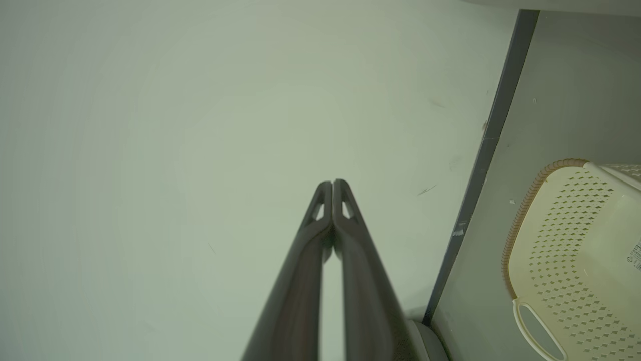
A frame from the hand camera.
What is the depth value of point (350, 166)? 44.1 centimeters
Looking at this photo, what's the depth of point (77, 232)? 42.4 centimeters
How far into the scene is point (378, 209), counting from the camera? 49.0 centimeters
Determine the distance from point (350, 166) to point (378, 209). 11.2 centimeters
